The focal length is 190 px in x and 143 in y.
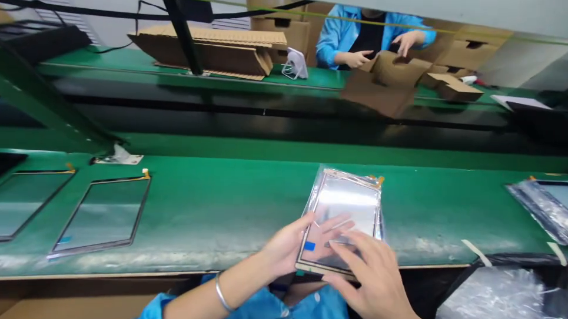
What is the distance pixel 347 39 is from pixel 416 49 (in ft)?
1.356

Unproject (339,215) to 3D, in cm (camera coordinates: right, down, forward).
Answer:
(9.2, 12.3, 29.7)

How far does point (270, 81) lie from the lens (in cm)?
97.9

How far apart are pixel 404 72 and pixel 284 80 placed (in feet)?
1.905

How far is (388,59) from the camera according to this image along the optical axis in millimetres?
924

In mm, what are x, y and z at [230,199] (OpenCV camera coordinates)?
(-122, 126, 438)

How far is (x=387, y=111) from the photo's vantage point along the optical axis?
2.659 ft

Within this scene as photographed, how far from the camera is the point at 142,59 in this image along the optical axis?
0.963m

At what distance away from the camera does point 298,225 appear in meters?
0.259

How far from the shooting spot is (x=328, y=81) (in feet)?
3.810

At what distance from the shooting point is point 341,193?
31.7 cm

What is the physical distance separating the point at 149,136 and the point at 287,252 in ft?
2.195

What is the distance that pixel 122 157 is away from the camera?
1.622 feet

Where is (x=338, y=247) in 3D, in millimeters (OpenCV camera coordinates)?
(76, 163, 251)

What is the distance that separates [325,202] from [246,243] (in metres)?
0.202

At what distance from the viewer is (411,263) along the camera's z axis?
1.222ft
